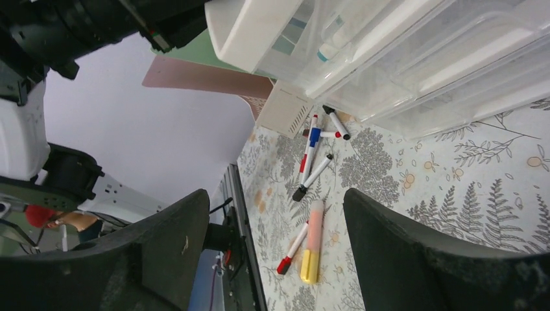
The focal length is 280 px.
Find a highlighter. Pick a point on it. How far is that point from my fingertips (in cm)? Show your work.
Where the fingertips would meet: pixel (276, 193), depth ≈ 14.9 cm
Highlighter: pixel (310, 264), depth ≈ 39.0 cm
Forward = object depth − fingertip depth = 39.0 − 14.9 = 24.1 cm
Right of the fingertips ≈ 4.6 cm
Down from the fingertips ≈ 12.8 cm
Distance = √(forward² + right² + down²) = √(24.1² + 4.6² + 12.8²) = 27.7 cm
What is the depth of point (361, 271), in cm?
11.8
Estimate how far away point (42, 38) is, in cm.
25.7
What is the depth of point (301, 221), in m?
0.464
